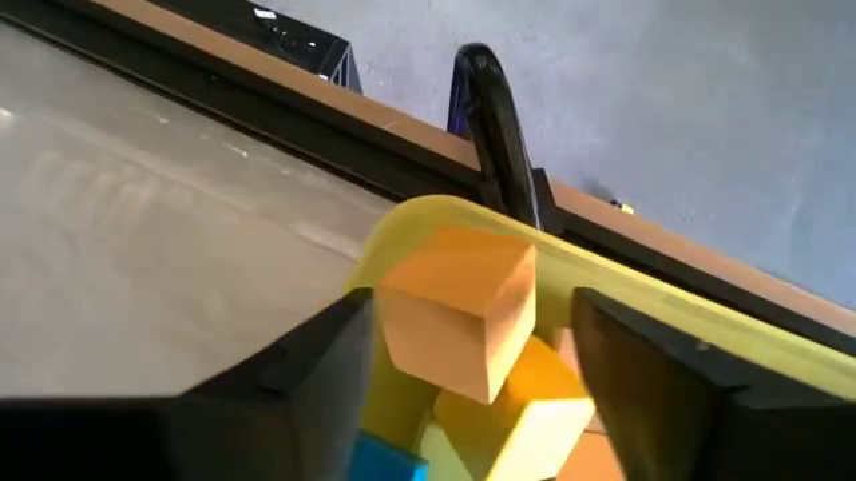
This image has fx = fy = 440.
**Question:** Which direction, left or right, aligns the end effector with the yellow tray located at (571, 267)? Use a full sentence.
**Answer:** Compared with the jaws, the yellow tray located at (571, 267) is off to the right.

